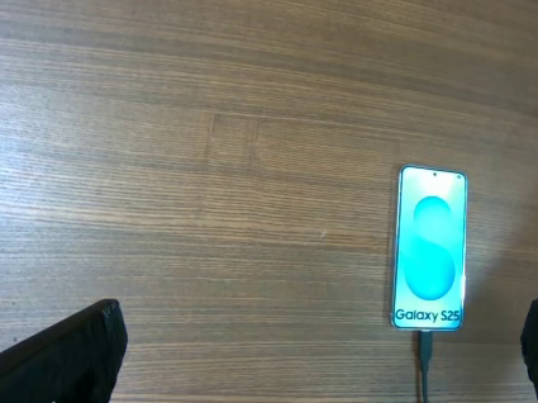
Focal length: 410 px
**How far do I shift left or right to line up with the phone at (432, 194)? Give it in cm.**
Right: 9.8 centimeters

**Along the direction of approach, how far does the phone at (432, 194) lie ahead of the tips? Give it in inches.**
Approximately 10.5 inches

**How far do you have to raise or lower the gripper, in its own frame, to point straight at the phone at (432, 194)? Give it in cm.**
Down: 11.2 centimeters

